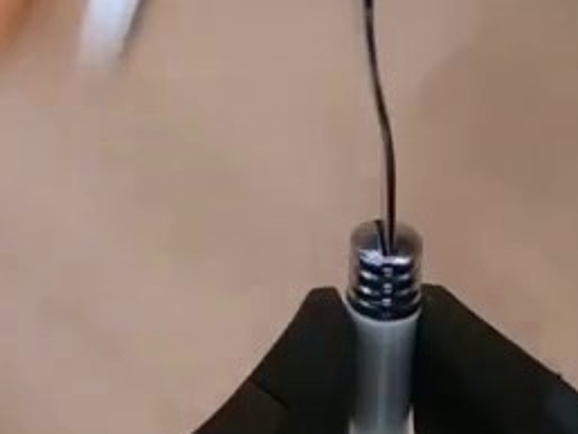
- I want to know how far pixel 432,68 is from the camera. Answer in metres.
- 0.227 metres
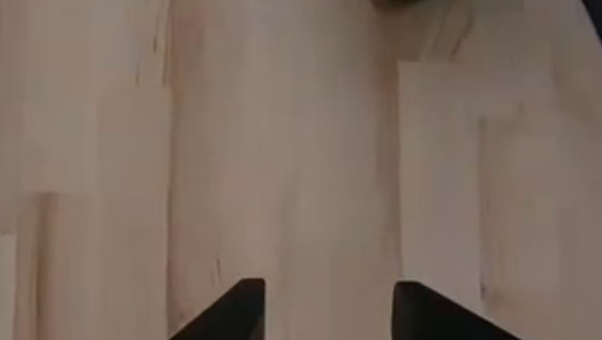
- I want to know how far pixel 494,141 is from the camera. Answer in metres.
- 0.379 metres
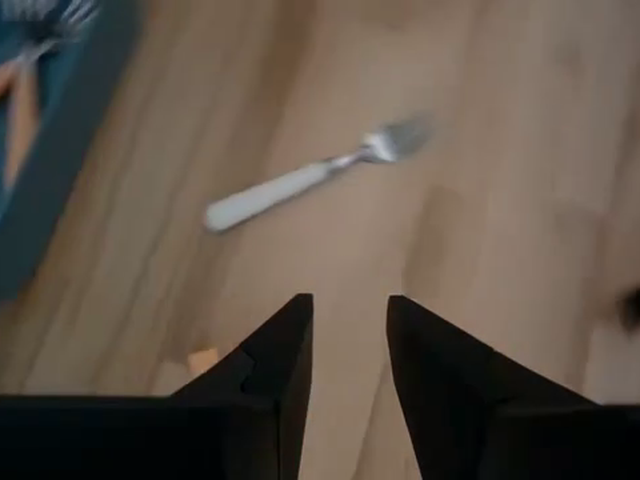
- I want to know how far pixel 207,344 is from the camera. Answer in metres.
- 0.267 metres
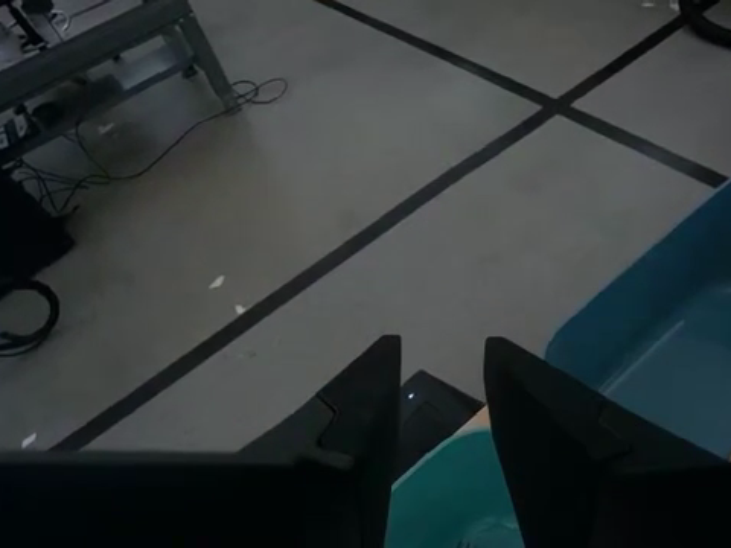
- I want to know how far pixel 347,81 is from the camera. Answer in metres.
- 2.463 metres
